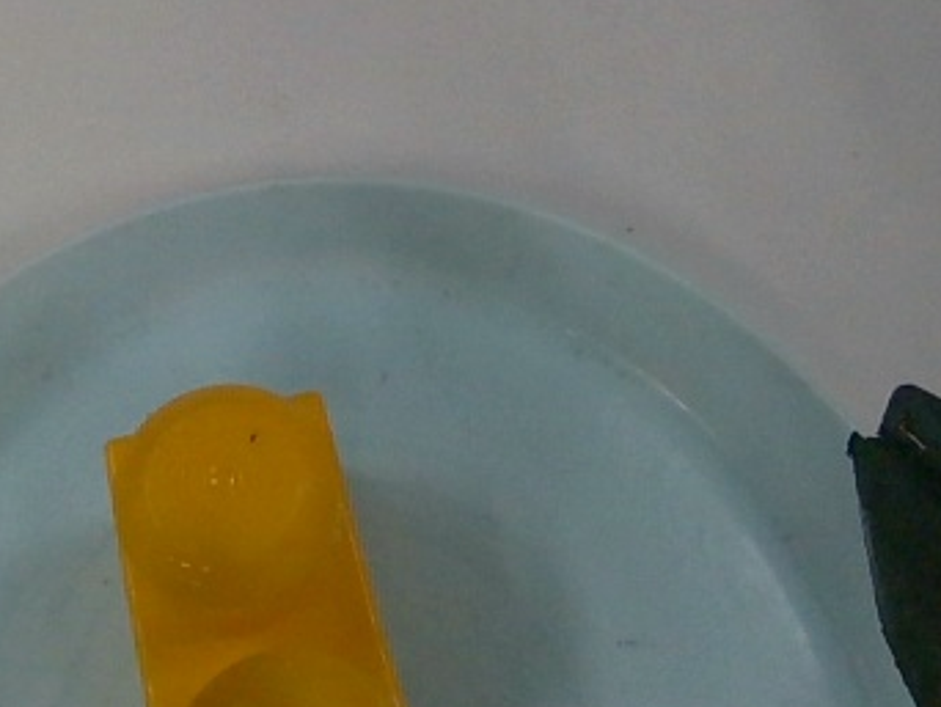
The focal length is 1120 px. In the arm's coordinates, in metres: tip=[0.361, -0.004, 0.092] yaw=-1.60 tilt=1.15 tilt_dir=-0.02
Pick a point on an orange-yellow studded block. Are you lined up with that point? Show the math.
Orange-yellow studded block: pixel (260, 609)
Where the gripper would land if lowered vertically: (395, 592)
Error right in the picture ≈ -0.015 m
Error up in the picture ≈ -0.003 m
Picture right, in the arm's axes = (cos(yaw), sin(yaw)) = (cos(-1.60), sin(-1.60)) = (-0.029, -1.000)
Picture up, in the arm's axes = (-sin(yaw), cos(yaw)) = (1.000, -0.029)
Move = error right * picture right + error up * picture up = -0.015 * (-0.029, -1.000) + (-0.003) * (1.000, -0.029) = (-0.003, 0.015) m
Goal = tip + move = (0.361, -0.004) + (-0.003, 0.015) = (0.358, 0.011) m
Distance to move = sqrt((-0.003)^2 + 0.015^2) = 0.015 m
Lined up (within 0.02 m)? 0.015 < 0.02, so yes
